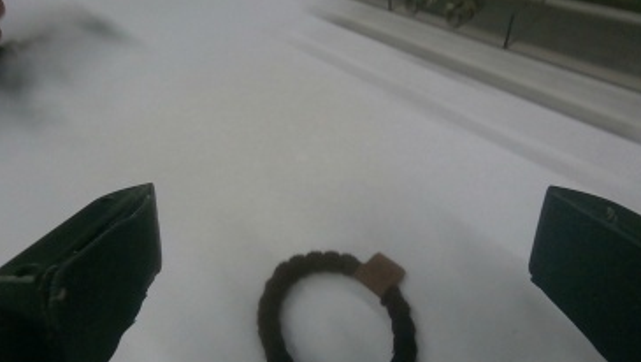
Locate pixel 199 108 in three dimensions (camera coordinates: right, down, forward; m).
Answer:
(-0.078, -0.047, 0.243)

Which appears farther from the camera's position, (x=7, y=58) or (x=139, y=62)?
(x=7, y=58)

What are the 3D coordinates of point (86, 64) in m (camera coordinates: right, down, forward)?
(-0.189, -0.095, 0.298)

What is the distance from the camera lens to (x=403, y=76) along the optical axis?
239 millimetres

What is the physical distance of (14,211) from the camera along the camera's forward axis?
0.665ft

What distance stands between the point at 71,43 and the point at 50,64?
3.2 cm

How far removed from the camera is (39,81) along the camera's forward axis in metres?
0.289

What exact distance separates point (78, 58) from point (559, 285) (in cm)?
35.8

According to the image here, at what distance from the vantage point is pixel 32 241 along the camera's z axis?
188 mm

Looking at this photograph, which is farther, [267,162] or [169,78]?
[169,78]

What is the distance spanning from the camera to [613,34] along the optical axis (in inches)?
6.01

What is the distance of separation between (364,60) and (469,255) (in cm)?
15.0

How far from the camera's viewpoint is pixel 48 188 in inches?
8.33

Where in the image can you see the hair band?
(380, 276)

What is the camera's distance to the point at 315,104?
232 millimetres

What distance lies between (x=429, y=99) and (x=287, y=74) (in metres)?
0.094

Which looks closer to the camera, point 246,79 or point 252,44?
point 246,79

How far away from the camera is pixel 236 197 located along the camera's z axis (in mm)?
192
